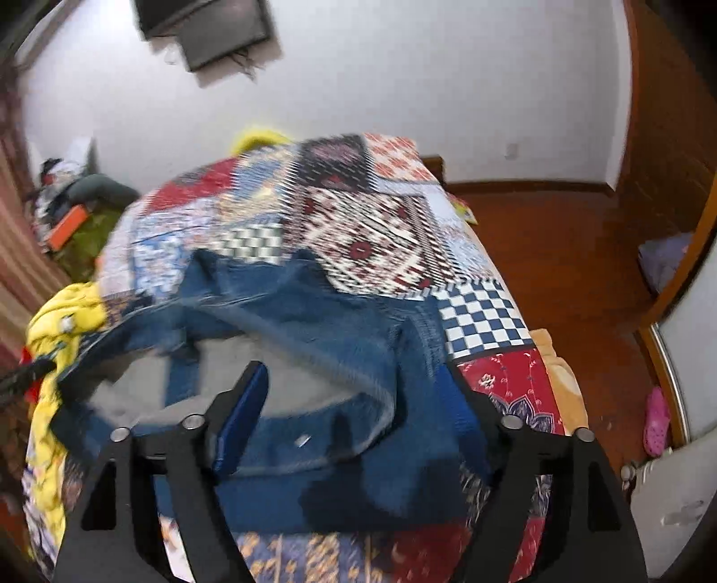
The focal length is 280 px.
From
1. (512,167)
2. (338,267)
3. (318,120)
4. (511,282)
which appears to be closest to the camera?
(338,267)

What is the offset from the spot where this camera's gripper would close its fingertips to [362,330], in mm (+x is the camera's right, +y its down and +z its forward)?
(9, -7, 113)

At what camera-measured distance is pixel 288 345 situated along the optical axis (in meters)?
0.234

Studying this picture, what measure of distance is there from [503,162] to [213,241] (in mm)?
1455

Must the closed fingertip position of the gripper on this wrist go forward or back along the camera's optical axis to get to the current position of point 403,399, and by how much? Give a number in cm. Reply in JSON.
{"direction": "forward", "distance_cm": 6.6}

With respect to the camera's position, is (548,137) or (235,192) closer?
(235,192)

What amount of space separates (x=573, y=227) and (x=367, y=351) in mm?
1434

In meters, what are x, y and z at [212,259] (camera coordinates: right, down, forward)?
(-0.184, -0.050, 0.333)

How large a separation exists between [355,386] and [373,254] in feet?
0.706

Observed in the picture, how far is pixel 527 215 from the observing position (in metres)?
1.138

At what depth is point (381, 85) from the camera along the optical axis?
93.2 cm

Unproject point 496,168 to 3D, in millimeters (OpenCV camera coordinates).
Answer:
(785, -693, 1223)

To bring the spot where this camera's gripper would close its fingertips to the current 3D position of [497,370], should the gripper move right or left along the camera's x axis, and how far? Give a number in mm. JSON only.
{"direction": "right", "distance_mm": 133}

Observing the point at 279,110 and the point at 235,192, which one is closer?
the point at 235,192

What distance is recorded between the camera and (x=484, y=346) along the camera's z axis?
241 millimetres

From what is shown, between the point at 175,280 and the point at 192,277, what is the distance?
0.719 ft

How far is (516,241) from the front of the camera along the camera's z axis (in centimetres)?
104.7

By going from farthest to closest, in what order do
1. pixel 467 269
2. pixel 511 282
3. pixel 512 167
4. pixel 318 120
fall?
pixel 512 167
pixel 318 120
pixel 511 282
pixel 467 269

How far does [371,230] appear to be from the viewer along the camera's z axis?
0.407 metres

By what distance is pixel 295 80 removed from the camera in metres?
0.899

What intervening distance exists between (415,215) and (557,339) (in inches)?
28.35

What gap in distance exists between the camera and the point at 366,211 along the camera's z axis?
428 mm

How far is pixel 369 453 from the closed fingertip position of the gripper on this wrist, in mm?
90

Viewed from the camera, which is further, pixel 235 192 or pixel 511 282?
pixel 511 282

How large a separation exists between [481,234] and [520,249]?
19.3 centimetres

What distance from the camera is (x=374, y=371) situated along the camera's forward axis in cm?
20.6

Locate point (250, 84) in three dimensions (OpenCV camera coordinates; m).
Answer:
(-0.437, -0.931, 0.887)
